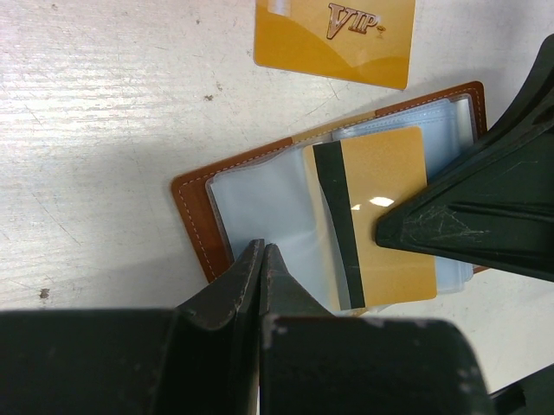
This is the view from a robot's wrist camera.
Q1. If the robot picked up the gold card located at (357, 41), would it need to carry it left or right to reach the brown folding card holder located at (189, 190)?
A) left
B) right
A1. A) left

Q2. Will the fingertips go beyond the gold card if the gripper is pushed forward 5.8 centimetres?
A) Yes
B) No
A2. B) No

